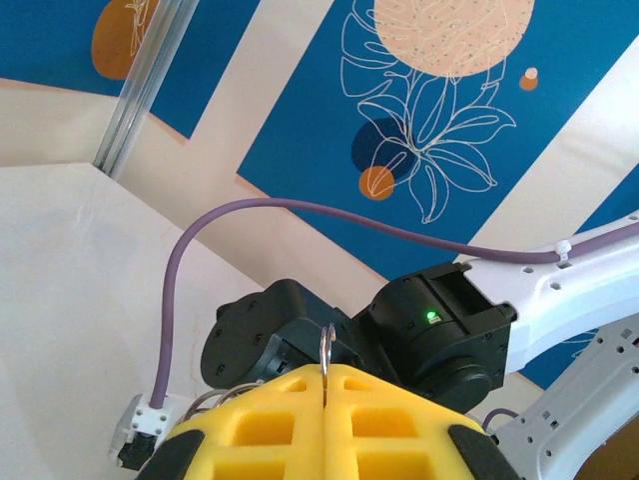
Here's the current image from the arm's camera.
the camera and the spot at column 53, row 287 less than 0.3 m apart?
no
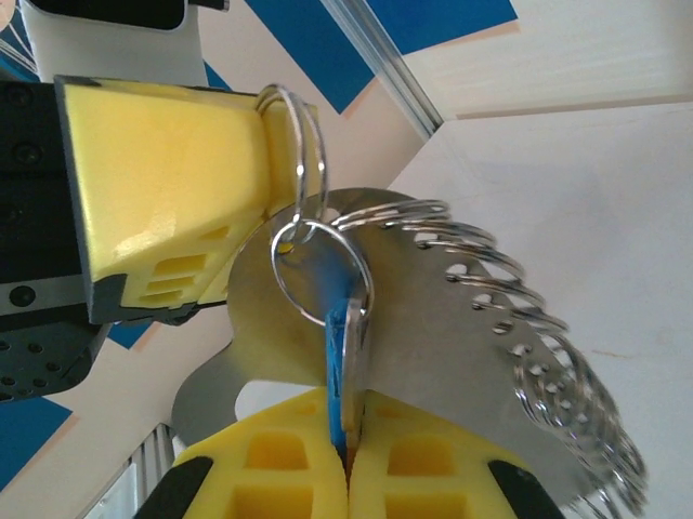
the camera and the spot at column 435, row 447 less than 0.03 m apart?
no
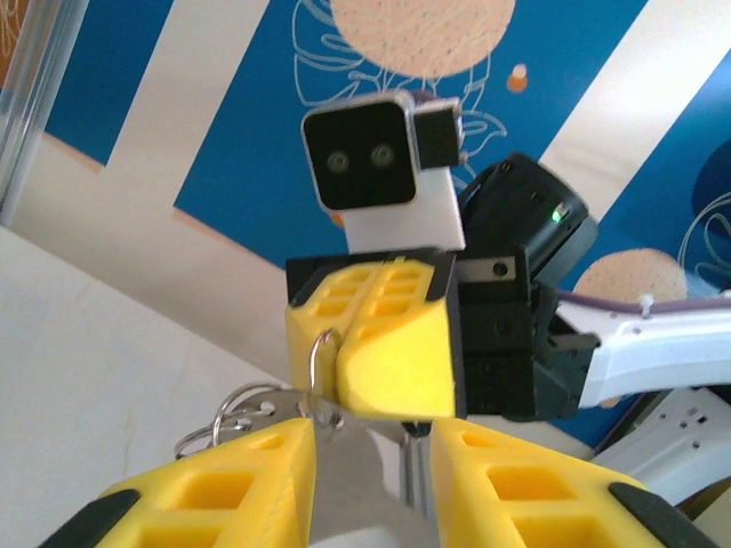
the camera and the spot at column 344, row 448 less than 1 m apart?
yes
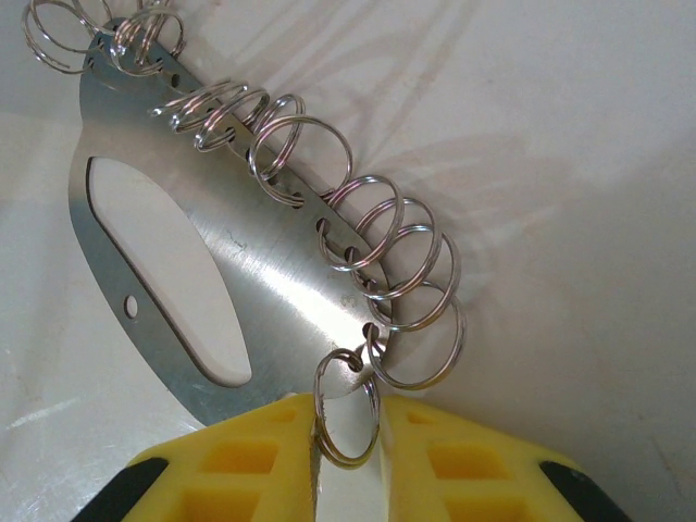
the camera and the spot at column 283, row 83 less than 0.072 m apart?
no
